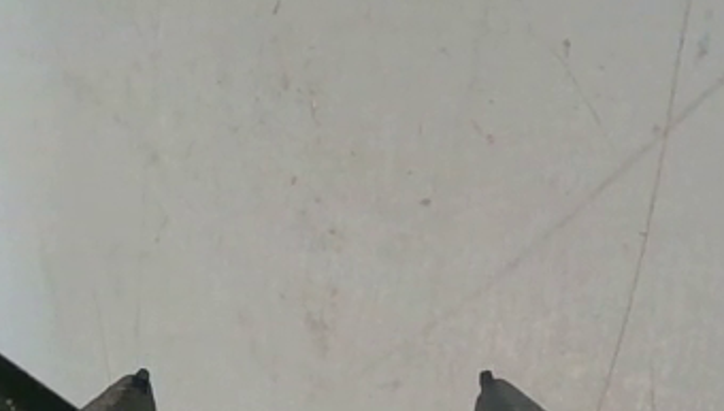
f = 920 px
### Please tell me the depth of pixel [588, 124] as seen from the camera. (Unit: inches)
10.5 inches

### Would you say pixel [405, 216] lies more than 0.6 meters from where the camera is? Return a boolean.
false

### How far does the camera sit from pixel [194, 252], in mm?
390 millimeters

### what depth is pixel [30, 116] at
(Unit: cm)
46.1 centimeters

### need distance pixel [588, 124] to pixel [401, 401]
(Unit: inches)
4.8 inches

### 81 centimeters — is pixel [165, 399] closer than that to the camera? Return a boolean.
true

